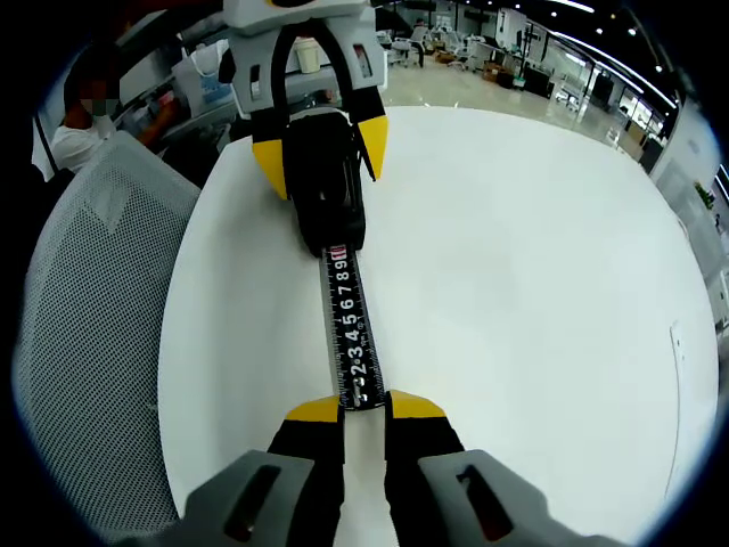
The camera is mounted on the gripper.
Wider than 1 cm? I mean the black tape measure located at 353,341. yes
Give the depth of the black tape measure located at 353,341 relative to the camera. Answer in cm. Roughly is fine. Its depth is about 13 cm.
